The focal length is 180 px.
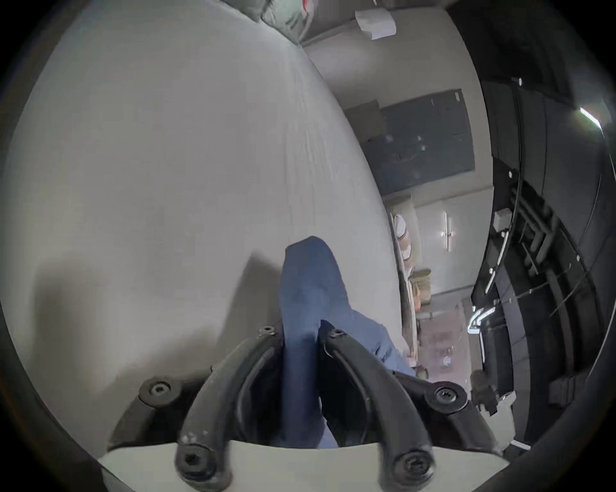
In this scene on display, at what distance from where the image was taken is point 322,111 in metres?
0.535

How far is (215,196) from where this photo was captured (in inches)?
5.14

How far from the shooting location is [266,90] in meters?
0.231

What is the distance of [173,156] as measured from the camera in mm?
100

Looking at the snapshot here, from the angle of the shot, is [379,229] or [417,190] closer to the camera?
[379,229]

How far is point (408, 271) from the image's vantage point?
3448 millimetres

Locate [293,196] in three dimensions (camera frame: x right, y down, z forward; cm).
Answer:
(-2.0, -6.5, 23.5)

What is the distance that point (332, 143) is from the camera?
0.498 meters

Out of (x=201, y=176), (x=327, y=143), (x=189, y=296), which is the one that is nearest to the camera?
(x=189, y=296)

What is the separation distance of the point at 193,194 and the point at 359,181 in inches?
27.99

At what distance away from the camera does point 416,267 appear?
4.150m

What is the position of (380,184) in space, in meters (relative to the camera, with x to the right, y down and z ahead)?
(1.267, -1.084, 2.919)

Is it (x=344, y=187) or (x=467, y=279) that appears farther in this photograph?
(x=467, y=279)

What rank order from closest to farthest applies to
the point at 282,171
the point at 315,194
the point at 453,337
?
1. the point at 282,171
2. the point at 315,194
3. the point at 453,337

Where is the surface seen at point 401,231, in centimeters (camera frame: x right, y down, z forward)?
(156.5, -24.5, 282.8)

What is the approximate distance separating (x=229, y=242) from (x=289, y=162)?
0.164 metres

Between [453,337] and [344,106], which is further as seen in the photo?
[453,337]

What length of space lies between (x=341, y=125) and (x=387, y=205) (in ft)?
8.278

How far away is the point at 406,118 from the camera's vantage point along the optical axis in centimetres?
200.1

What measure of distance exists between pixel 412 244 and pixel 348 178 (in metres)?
3.497

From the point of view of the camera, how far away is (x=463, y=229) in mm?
3028

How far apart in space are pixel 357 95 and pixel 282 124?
265.9 centimetres

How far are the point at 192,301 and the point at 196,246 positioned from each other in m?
0.037
